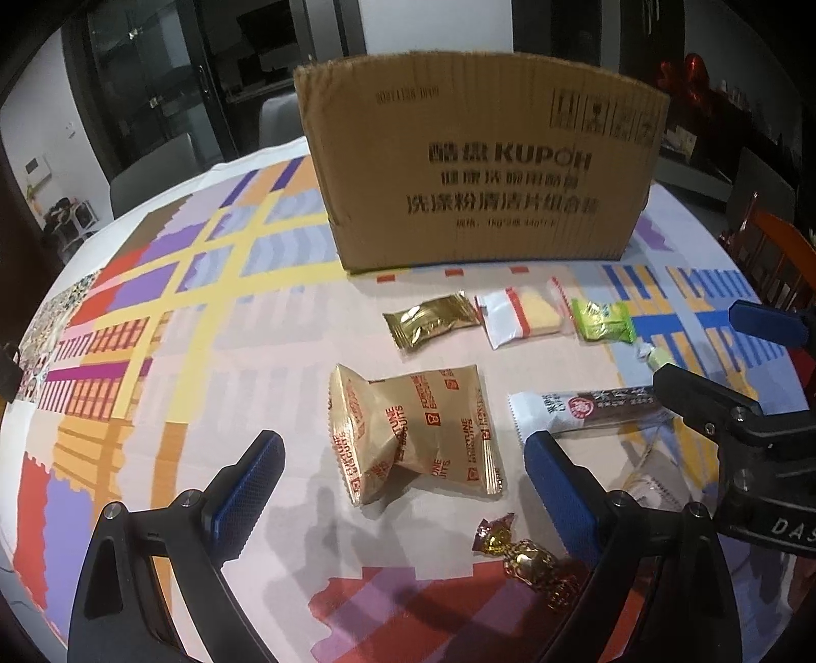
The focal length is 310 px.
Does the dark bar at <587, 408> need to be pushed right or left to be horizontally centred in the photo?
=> left
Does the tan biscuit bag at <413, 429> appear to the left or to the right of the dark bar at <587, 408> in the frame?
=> left
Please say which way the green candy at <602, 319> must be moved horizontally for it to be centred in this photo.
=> left
